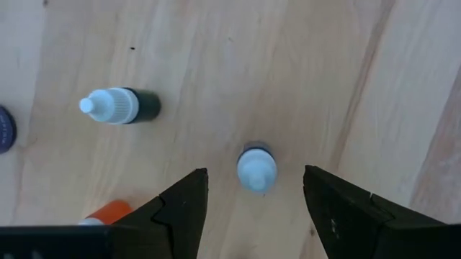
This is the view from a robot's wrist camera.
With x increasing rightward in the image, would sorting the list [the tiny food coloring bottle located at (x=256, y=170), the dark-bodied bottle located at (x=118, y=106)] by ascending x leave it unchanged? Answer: no
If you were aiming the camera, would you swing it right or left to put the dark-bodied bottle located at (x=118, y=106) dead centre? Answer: left
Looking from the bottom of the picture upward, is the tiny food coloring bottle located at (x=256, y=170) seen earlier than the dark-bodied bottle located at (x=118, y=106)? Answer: yes
